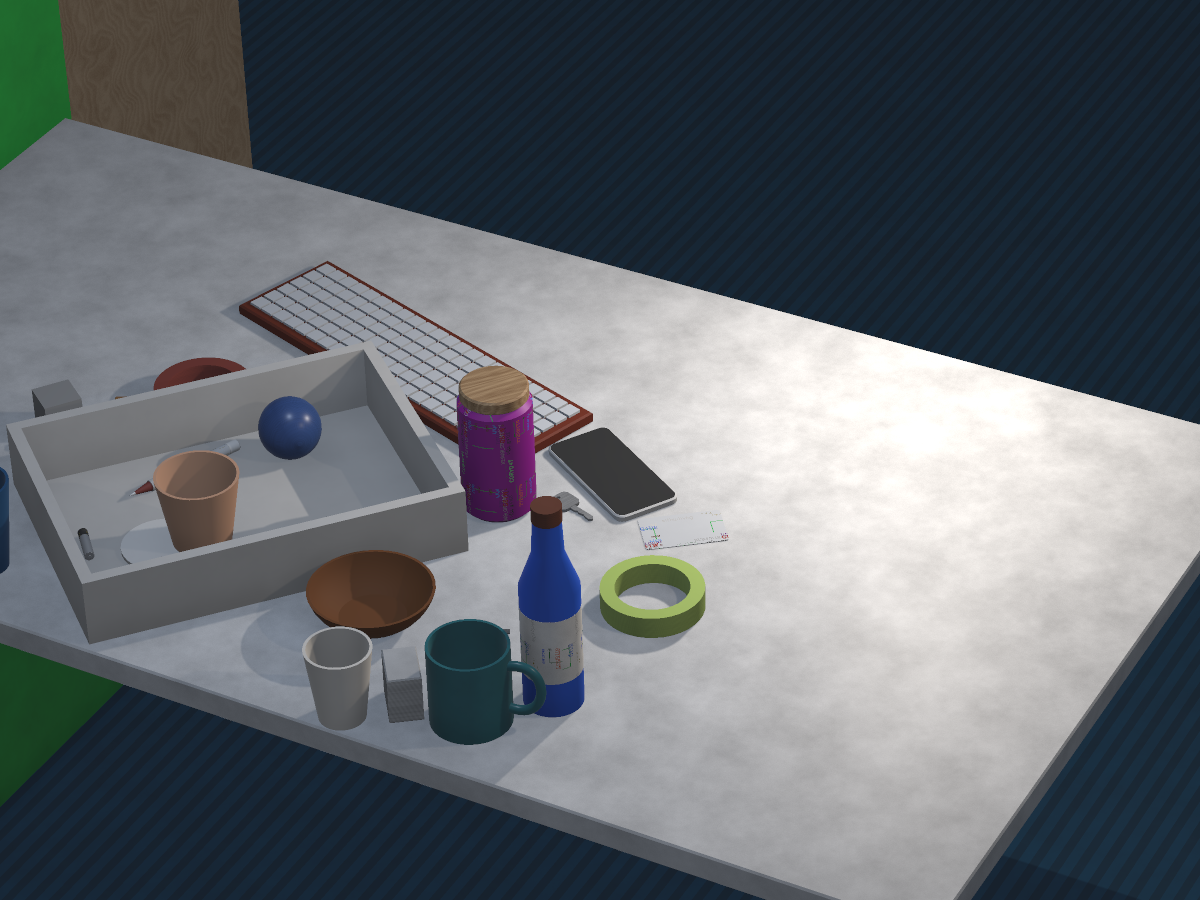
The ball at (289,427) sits 4.3 meters from the camera.
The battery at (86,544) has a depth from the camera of 4.2 meters.
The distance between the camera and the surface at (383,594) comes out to 4.2 meters.
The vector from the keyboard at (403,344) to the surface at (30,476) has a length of 0.5 meters.
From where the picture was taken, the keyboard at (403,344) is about 4.5 meters away.
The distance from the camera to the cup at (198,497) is 4.2 meters.
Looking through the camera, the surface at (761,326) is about 4.5 meters away.
